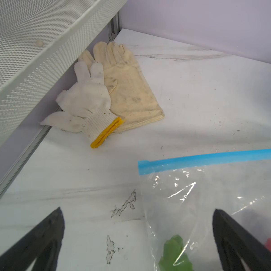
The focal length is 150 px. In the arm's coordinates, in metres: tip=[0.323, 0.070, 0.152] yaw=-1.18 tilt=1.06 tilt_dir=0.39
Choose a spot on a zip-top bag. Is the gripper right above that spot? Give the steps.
Zip-top bag: pixel (243, 199)
Going straight down, the gripper lands at: (137, 234)
Offset right in the picture ≈ 0.162 m
Offset up in the picture ≈ 0.041 m
Picture right, in the arm's axes = (cos(yaw), sin(yaw)) = (cos(-1.18), sin(-1.18)) = (0.381, -0.925)
Picture up, in the arm's axes = (-sin(yaw), cos(yaw)) = (0.925, 0.381)
Move = offset right · picture right + offset up · picture up = 0.162 · (0.381, -0.925) + 0.041 · (0.925, 0.381) = (0.100, -0.134) m
Target = tip + move = (0.323, 0.070) + (0.100, -0.134) = (0.423, -0.064) m
Length of the move = √(0.100² + (-0.134)²) = 0.167 m
Lined up (within 0.02 m)? 0.167 ≥ 0.02, so no
